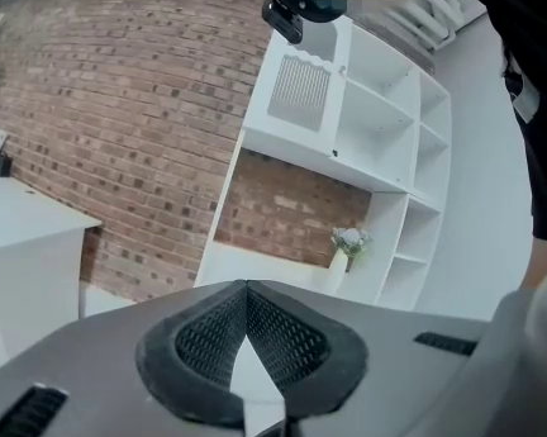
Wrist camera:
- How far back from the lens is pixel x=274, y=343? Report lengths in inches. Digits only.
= 3.5
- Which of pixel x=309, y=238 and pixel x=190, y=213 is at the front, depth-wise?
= pixel x=190, y=213
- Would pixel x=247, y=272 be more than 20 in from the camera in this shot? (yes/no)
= yes
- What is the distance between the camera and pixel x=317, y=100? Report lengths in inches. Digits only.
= 21.8
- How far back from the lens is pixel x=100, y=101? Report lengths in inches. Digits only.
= 23.4
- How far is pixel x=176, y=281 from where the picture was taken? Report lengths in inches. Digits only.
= 33.1
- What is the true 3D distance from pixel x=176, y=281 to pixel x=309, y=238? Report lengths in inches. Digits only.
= 26.8
